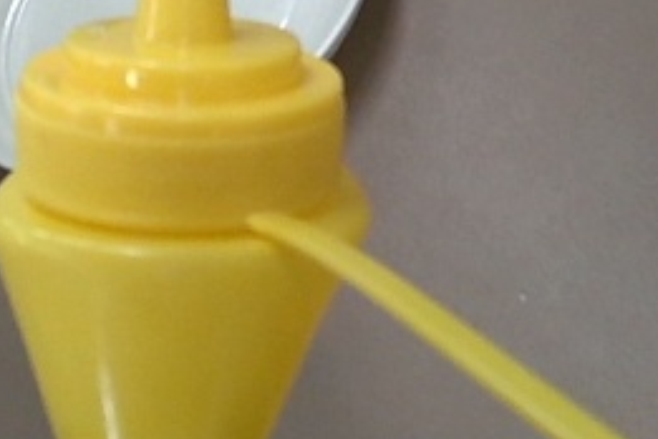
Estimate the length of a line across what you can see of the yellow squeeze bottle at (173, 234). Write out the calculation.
Physical size ≈ 3.9 cm
Endpoints: (15, 172), (329, 297)
Size in the image = √((329 - 15)² + (297 - 172)²) = 338 px
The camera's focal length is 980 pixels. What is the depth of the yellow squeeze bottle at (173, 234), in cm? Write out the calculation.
Distance = focal length · physical size / size in the image = 980 · 3.9 / 338 = 11.3 cm
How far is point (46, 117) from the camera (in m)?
0.108
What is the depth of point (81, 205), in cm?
10.5
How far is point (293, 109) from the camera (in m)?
0.110
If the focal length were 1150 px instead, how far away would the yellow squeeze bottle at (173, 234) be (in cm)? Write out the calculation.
Distance = focal length · physical size / size in the image = 1150 · 3.9 / 338 = 13.3 cm
